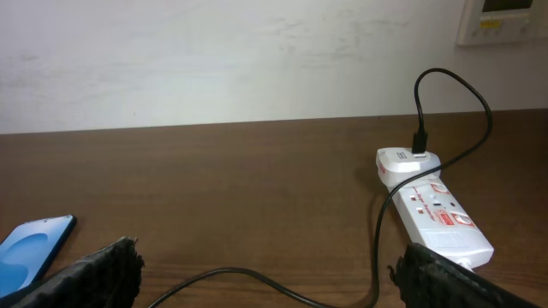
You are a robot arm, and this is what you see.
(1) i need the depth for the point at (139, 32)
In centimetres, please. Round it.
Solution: 55 centimetres
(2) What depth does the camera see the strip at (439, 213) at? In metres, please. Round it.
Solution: 0.31 metres
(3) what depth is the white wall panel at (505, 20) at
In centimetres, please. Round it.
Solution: 50 centimetres
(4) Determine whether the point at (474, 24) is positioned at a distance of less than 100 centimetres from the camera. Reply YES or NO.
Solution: YES
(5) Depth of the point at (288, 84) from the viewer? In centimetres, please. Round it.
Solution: 59 centimetres
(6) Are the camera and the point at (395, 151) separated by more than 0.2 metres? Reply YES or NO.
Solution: YES
